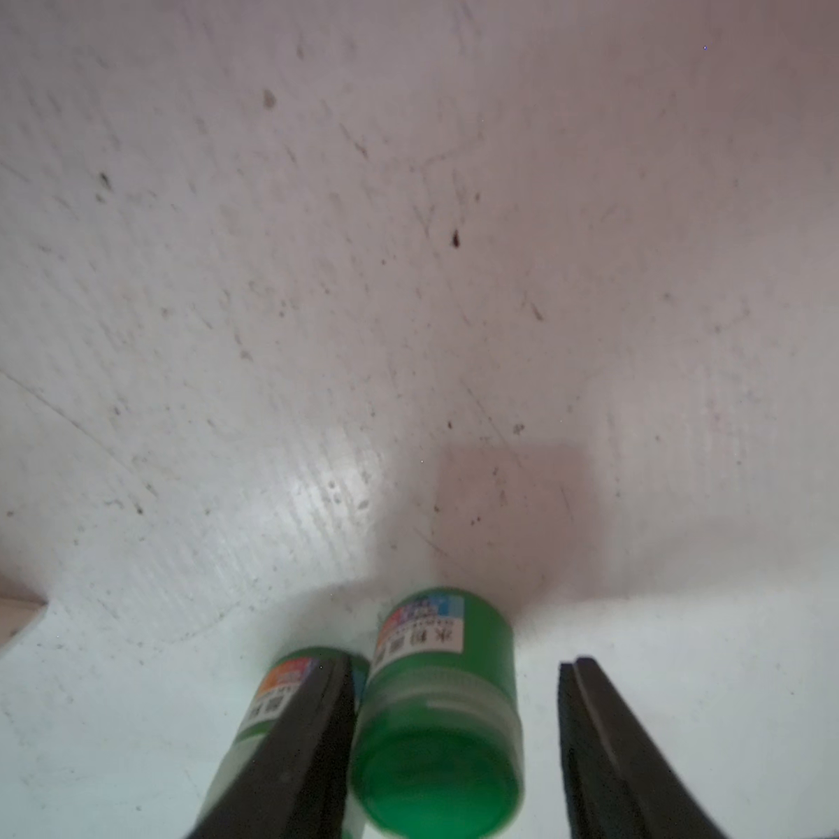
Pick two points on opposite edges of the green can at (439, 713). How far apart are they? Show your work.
True size ≈ 3.1 cm
Edges: (360, 713), (519, 713)
Size in the image = 519 - 360 = 159 px
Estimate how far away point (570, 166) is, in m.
0.08
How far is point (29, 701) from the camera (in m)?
0.13
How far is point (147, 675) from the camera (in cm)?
12.9
